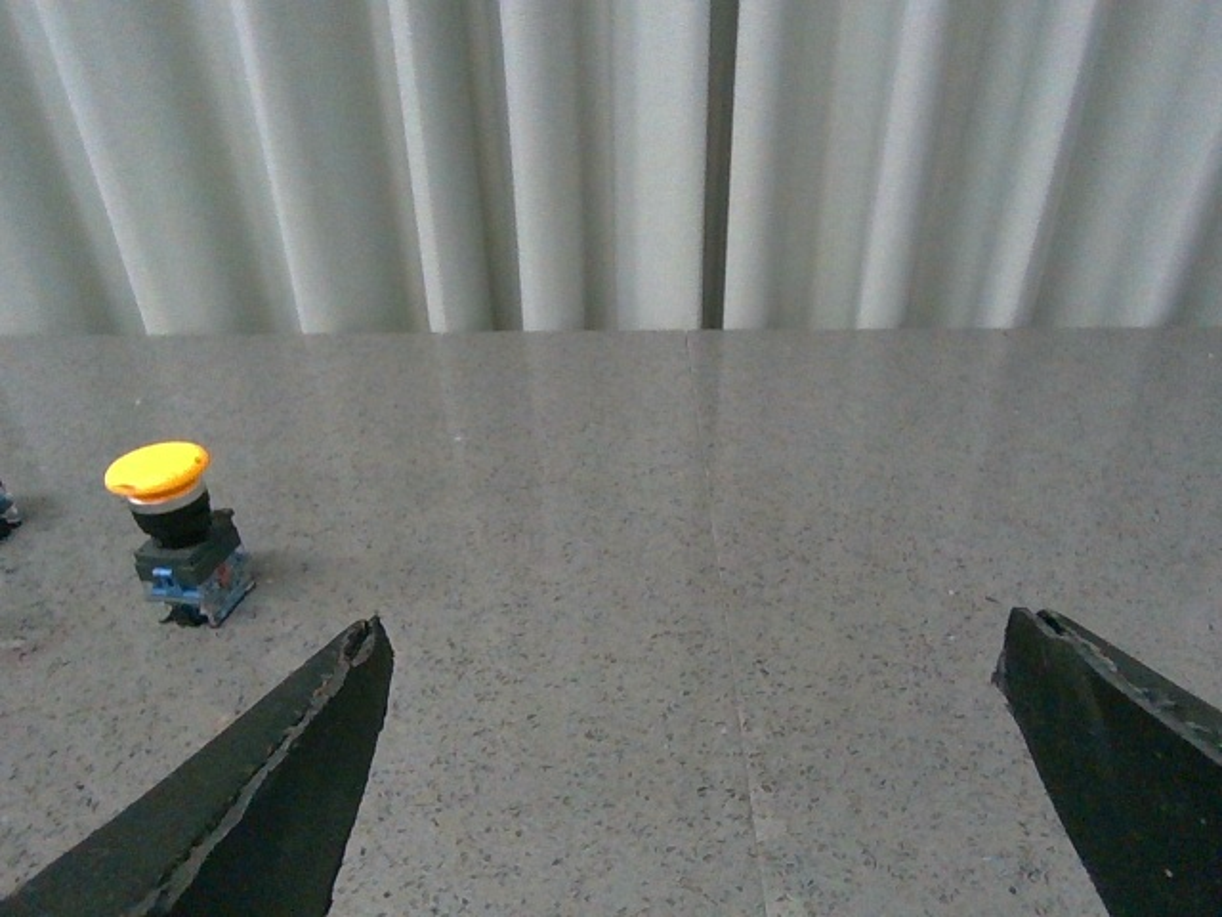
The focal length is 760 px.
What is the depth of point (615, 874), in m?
0.24
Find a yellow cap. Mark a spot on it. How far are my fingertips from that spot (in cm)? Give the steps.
Where the fingertips would meet: pixel (671, 638), depth: about 10.0 cm
Yellow cap: pixel (159, 472), depth: about 30.8 cm
Forward = object depth - fingertip depth = 30.8 - 10.0 = 20.8 cm
Right of the fingertips: about -19.3 cm
Down from the fingertips: about -2.0 cm
Total distance = sqrt(forward^2 + right^2 + down^2) = sqrt(20.8^2 + (-19.3)^2 + (-2.0)^2) = 28.4 cm
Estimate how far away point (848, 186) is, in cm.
63.2
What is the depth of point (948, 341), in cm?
62.9
